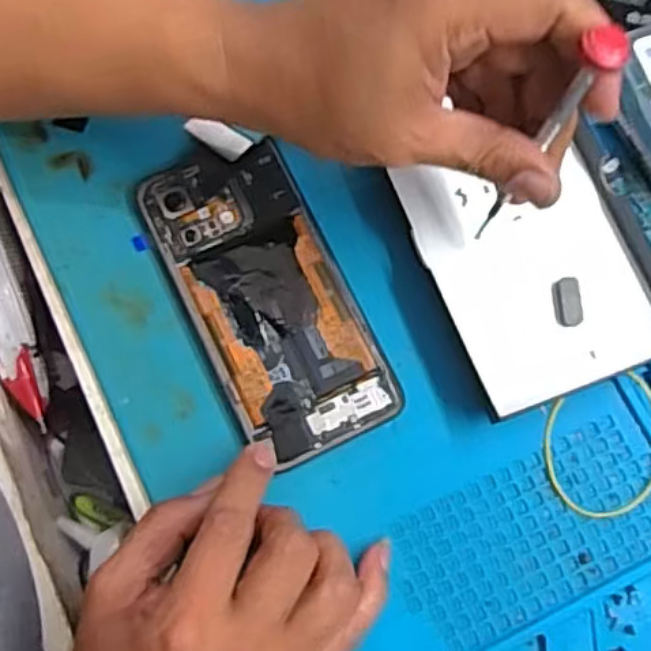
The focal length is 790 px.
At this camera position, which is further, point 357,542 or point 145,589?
point 357,542

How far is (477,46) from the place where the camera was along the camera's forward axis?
0.945ft

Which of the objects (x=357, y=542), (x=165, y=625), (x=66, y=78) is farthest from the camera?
(x=357, y=542)

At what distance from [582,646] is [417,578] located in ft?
0.259

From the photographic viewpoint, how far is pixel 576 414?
0.387m

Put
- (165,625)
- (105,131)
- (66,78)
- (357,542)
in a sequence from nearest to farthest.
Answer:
(165,625)
(66,78)
(357,542)
(105,131)

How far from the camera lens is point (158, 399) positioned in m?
0.381

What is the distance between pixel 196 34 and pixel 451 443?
0.218m

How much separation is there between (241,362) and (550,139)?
171mm

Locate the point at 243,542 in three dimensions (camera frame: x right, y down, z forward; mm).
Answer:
(-34, 88, 321)

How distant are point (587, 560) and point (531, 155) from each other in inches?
7.52

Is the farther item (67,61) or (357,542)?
(357,542)

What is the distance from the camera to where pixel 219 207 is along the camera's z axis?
1.290 feet

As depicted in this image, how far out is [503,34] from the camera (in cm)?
28.1

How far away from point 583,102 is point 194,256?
0.635 feet

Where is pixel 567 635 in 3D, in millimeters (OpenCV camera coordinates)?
(109, 140, 364)

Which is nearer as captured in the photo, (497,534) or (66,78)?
(66,78)

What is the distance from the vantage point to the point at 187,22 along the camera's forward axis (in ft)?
1.022

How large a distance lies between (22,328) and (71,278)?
0.210ft

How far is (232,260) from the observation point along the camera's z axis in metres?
0.390

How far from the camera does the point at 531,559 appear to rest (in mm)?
372

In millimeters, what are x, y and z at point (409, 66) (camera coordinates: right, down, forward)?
(30, -94, 285)

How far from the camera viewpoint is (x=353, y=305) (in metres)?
0.388
